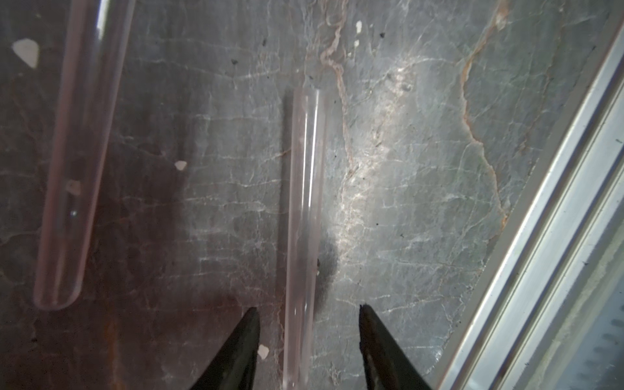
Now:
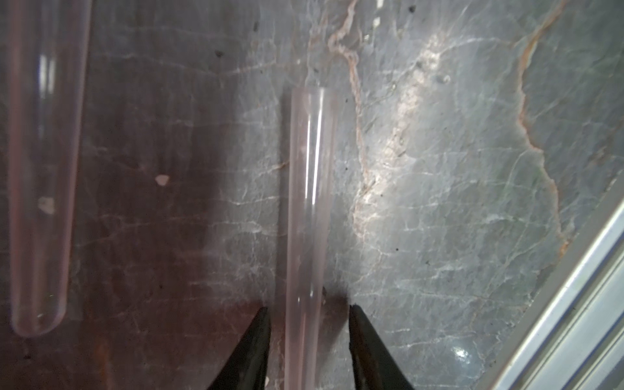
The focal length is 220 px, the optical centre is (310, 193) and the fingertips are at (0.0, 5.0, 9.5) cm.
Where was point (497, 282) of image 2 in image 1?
[457, 251]
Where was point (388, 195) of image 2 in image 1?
[368, 178]
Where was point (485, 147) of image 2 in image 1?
[441, 140]
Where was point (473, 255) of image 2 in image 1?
[437, 228]
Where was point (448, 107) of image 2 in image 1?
[411, 109]
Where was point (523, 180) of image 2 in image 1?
[470, 166]
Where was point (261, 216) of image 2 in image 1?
[265, 197]
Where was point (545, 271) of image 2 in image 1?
[492, 240]
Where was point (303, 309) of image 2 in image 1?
[301, 281]
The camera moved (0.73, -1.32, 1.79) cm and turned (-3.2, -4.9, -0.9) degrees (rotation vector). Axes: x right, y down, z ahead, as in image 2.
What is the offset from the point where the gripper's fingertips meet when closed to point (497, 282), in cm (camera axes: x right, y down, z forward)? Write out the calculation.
Match in image 1: (457, 251)
Lens distortion: small
Without the rotation = (457, 251) rotated by (3.2, 4.9, 0.9) degrees = (483, 244)
Disparity in y = 244 - 282 = -38 px
Pixels from centre = 244 - 193 = 51 px
Depth = (focal length × move down - pixels from centre × move ahead) / disparity = (220 × (-1.32) - 51 × 1.79) / (-38) = (-290.4 - 91.29) / (-38) = -381.69 / (-38) = 10.0 cm
Right of the camera ≈ 8.5 cm
Down from the camera ≈ 3.8 cm
From the fingertips = (right, down, depth) - fingertips = (8.5, 3.8, 10.0) - (0.0, 5.0, 9.5) = (8.5, -1.2, 0.5) cm
Between the fingers? no
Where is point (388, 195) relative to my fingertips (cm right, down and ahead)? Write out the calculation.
Match in image 1: (368, 178)
Lens distortion: small
Without the rotation = (368, 178) rotated by (3.2, 4.9, 0.9) degrees = (389, 166)
Disparity in y = 166 - 195 = -29 px
Pixels from centre = 166 - 193 = -27 px
Depth = (focal length × move down - pixels from centre × move ahead) / disparity = (220 × (-1.32) - (-27) × 1.79) / (-29) = (-290.4 - (-48.33)) / (-29) = -242.07 / (-29) = 8.3 cm
Right of the camera = (x - centre x) × depth / focal length = (388 - 310) × 8.3 / 220 = 2.9 cm
Down from the camera = (y - centre y) × depth / focal length = (195 - 193) × 8.3 / 220 = 0.1 cm
From the fingertips = (right, down, depth) - fingertips = (2.9, 0.1, 8.3) - (0.0, 5.0, 9.5) = (2.9, -4.9, -1.2) cm
Between the fingers? no
